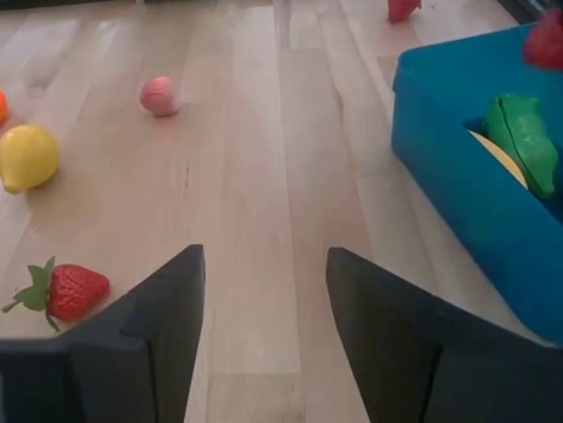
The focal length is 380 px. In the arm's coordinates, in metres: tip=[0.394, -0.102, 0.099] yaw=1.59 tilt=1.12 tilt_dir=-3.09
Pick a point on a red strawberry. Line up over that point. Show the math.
Red strawberry: pixel (561, 47)
Spot straight below the gripper: (266, 398)
Error right in the image ~ 0.147 m
Error up in the image ~ 0.115 m
Image right, in the arm's axes = (cos(yaw), sin(yaw)) = (cos(1.59), sin(1.59)) = (-0.019, 1.000)
Image up, in the arm's axes = (-sin(yaw), cos(yaw)) = (-1.000, -0.019)
Move = error right * image right + error up * image up = 0.147 * (-0.019, 1.000) + 0.115 * (-1.000, -0.019) = (-0.118, 0.145) m
Goal = tip + move = (0.394, -0.102) + (-0.118, 0.145) = (0.276, 0.043) m
Length of the move = sqrt((-0.118)**2 + 0.145**2) = 0.187 m
Lined up already (within 0.02 m)? 0.187 >= 0.02, so no
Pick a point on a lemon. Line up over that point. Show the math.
Lemon: pixel (26, 154)
Spot straight below the gripper: (266, 398)
Error right in the image ~ -0.162 m
Error up in the image ~ 0.156 m
Image right, in the arm's axes = (cos(yaw), sin(yaw)) = (cos(1.59), sin(1.59)) = (-0.019, 1.000)
Image up, in the arm's axes = (-sin(yaw), cos(yaw)) = (-1.000, -0.019)
Move = error right * image right + error up * image up = -0.162 * (-0.019, 1.000) + 0.156 * (-1.000, -0.019) = (-0.153, -0.165) m
Goal = tip + move = (0.394, -0.102) + (-0.153, -0.165) = (0.241, -0.267) m
Length of the move = sqrt((-0.153)**2 + (-0.165)**2) = 0.225 m
Lined up already (within 0.02 m)? 0.225 >= 0.02, so no
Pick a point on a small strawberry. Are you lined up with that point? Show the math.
Small strawberry: pixel (68, 288)
Spot straight below the gripper: (266, 398)
Error right in the image ~ -0.106 m
Error up in the image ~ 0.052 m
Image right, in the arm's axes = (cos(yaw), sin(yaw)) = (cos(1.59), sin(1.59)) = (-0.019, 1.000)
Image up, in the arm's axes = (-sin(yaw), cos(yaw)) = (-1.000, -0.019)
Move = error right * image right + error up * image up = -0.106 * (-0.019, 1.000) + 0.052 * (-1.000, -0.019) = (-0.050, -0.107) m
Goal = tip + move = (0.394, -0.102) + (-0.050, -0.107) = (0.344, -0.209) m
Length of the move = sqrt((-0.050)**2 + (-0.107)**2) = 0.118 m
Lined up (within 0.02 m)? 0.118 >= 0.02, so no
